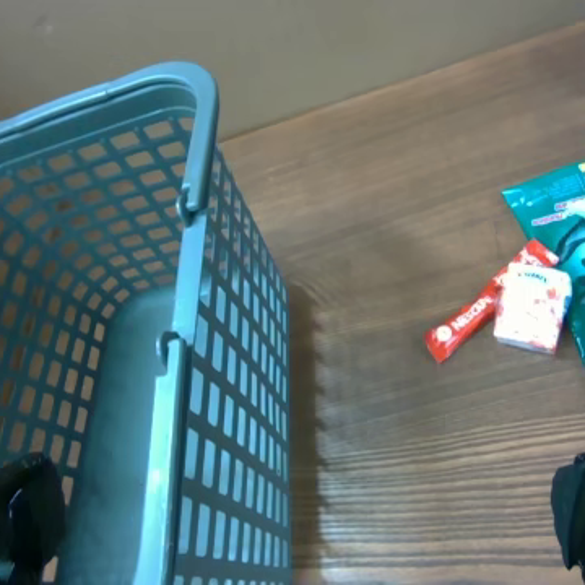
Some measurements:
> distance left right from fingers to the grey basket at [186, 98] (centimetres)?
left by 10.4 cm
> How far past the fingertips, in the pointing direction, is the grey basket at [186, 98] (centimetres)?
37.2 cm
